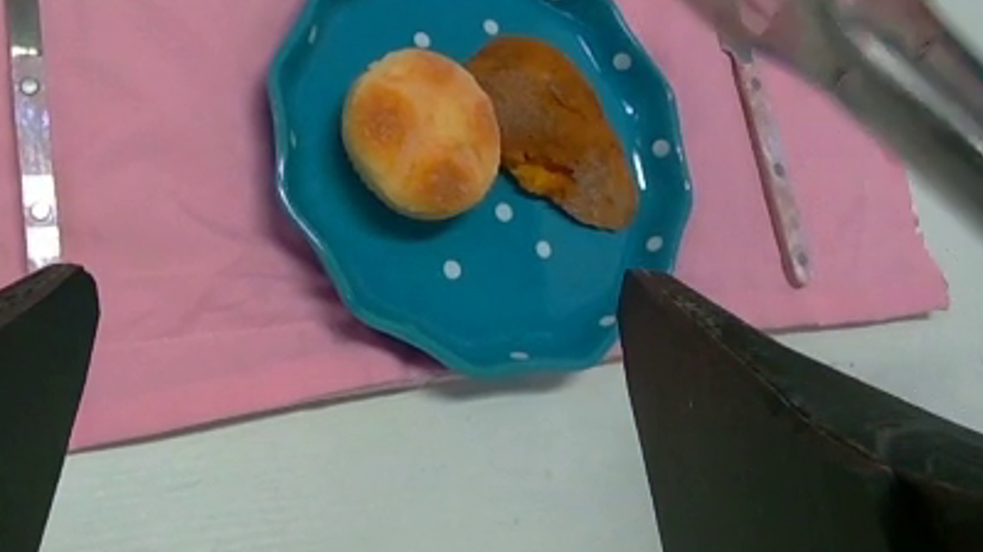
[request] For a close-range photo scan at the same distance, which of the round golden roll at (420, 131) or the blue dotted plate at (501, 292) would take more shots to cover completely?
[reply] The blue dotted plate.
[request] If you wanted to hide one of these under the other, which would go underneath, the blue dotted plate at (501, 292) or the round golden roll?
[reply] The round golden roll.
